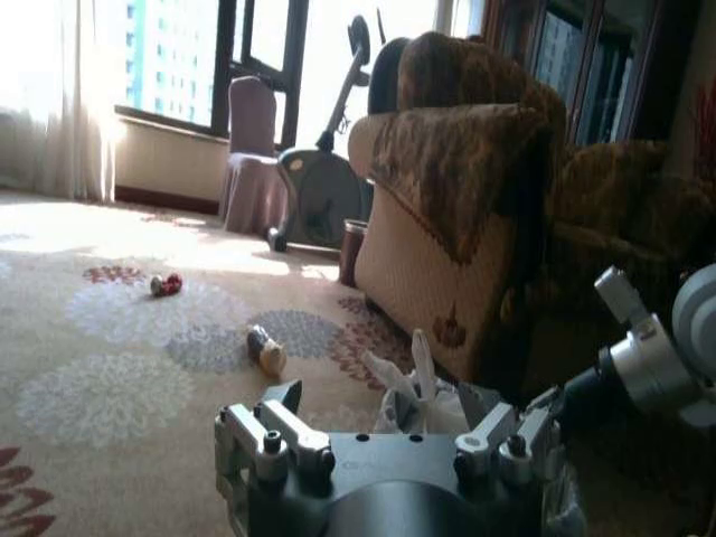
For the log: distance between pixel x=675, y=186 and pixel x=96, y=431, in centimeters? 194 cm
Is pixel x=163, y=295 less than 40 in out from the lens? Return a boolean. False
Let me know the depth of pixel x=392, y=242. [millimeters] 1492 mm
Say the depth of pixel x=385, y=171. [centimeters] 130 cm
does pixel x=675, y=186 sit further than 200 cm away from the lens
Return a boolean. False
